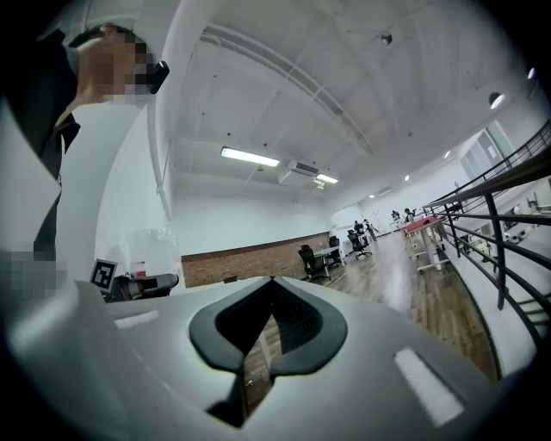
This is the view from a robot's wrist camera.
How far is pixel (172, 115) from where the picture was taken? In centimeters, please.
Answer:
around 114.8 centimeters
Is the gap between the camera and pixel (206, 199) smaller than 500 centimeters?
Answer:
yes
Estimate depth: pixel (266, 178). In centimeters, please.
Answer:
around 334.4 centimeters
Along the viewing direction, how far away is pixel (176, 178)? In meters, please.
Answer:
around 2.273 meters
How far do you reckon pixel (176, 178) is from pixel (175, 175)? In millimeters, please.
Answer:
around 128 millimeters
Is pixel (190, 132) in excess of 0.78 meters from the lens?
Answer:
yes
